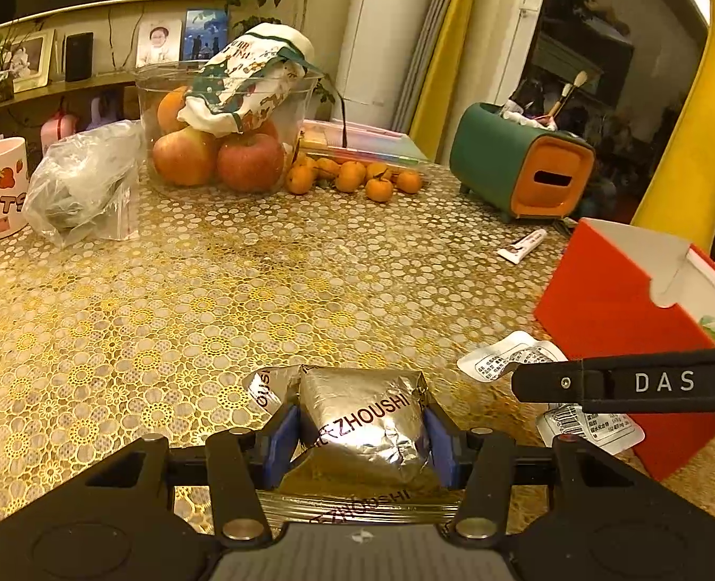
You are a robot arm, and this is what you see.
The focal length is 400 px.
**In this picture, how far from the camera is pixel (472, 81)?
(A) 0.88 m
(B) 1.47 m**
(B) 1.47 m

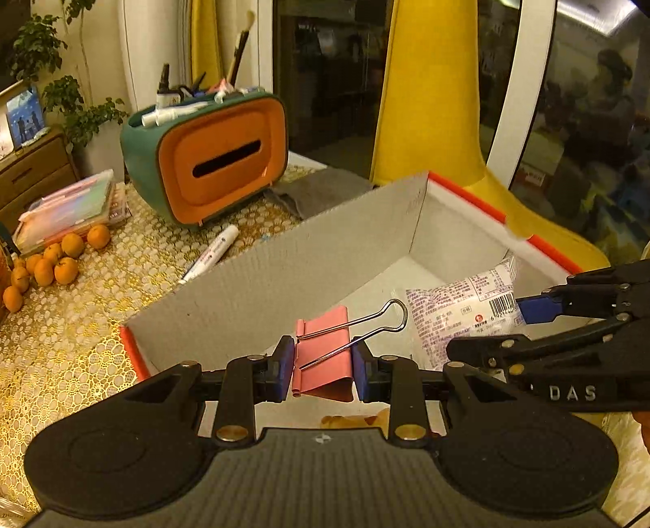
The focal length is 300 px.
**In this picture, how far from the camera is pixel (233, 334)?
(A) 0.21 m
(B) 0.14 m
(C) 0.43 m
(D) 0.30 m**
(A) 0.21 m

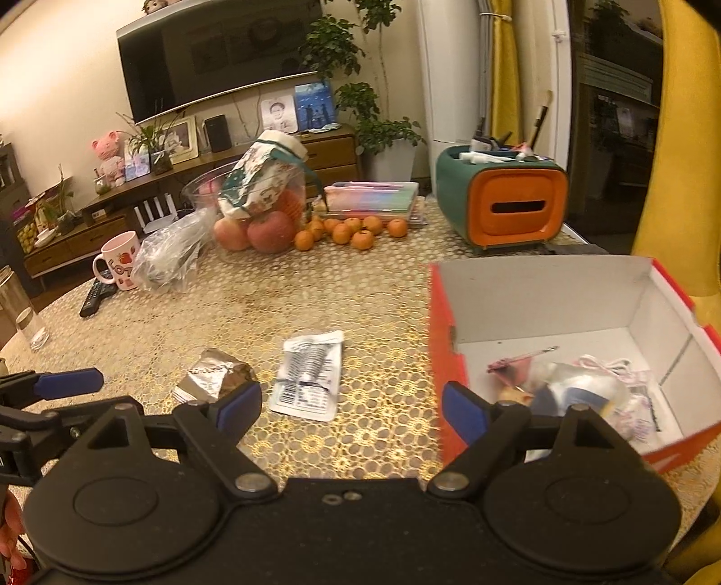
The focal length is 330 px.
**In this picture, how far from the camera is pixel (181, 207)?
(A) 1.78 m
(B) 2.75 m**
(A) 1.78 m

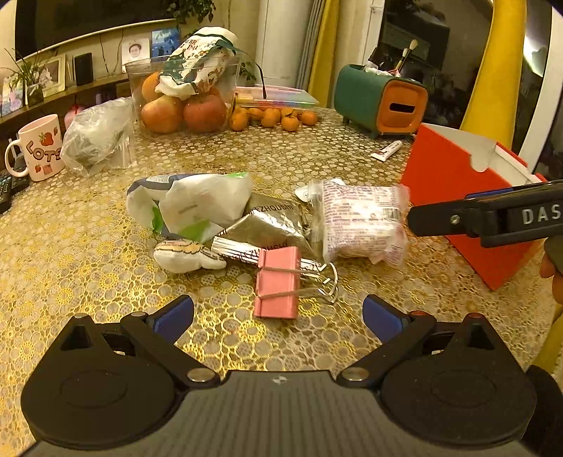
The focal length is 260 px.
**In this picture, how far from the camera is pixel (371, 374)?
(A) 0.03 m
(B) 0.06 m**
(B) 0.06 m

